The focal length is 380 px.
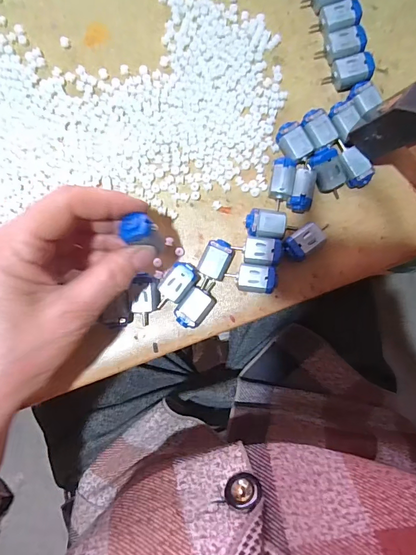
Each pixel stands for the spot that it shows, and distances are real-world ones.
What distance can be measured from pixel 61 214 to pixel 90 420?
0.252m

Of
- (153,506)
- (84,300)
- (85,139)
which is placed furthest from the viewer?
(85,139)

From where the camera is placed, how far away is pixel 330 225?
0.906ft

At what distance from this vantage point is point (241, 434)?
0.339m

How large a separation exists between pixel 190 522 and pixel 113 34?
1.118 ft

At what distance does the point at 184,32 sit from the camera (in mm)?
277

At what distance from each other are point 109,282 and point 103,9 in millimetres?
218

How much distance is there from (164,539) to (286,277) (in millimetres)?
185

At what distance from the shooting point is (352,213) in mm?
277

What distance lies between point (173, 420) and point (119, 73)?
287mm

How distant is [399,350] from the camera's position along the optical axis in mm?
1010

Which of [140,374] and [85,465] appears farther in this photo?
[140,374]

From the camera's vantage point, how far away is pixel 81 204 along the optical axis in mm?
200

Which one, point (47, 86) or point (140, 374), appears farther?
point (140, 374)

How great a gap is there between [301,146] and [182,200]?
0.092 meters

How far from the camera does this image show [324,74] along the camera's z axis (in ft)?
0.920

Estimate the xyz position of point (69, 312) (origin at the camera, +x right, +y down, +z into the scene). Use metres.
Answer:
(-0.072, 0.018, 0.197)

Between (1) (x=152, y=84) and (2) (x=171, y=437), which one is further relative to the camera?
(2) (x=171, y=437)

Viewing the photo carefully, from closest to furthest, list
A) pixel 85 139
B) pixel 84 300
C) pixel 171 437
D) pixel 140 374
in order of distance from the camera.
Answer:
pixel 84 300
pixel 85 139
pixel 171 437
pixel 140 374

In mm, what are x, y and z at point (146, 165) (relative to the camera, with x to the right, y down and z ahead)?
(-45, -81, 274)

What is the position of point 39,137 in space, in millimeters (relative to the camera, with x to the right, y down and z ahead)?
(-122, -101, 273)

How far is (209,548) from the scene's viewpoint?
0.723 feet

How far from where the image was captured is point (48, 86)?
274 millimetres
